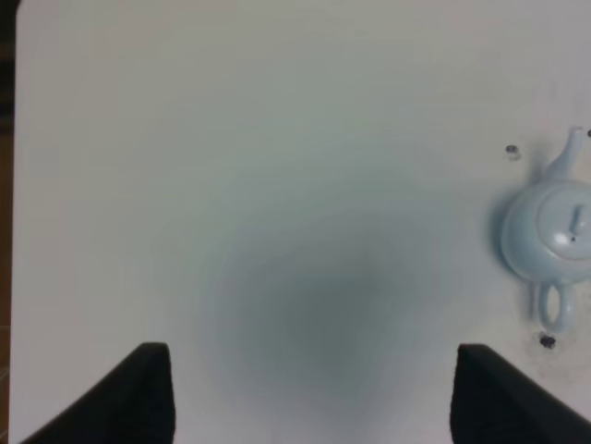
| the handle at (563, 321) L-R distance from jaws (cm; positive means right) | 19.2 |
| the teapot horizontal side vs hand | right |
